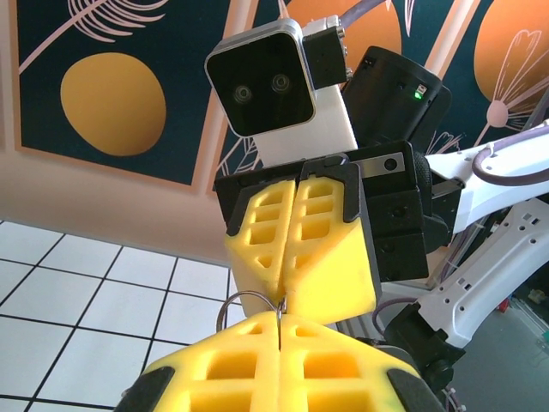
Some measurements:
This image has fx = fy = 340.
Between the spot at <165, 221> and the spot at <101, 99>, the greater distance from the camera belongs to the spot at <165, 221>.
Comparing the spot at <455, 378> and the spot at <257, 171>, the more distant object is the spot at <455, 378>.
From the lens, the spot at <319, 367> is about 7.3 cm away.
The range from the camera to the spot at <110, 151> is 62.8 cm.
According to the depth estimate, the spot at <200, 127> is 62.0 cm from the camera.
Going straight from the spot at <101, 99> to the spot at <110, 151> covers 9.3 cm.
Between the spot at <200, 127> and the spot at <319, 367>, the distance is 59.4 cm.
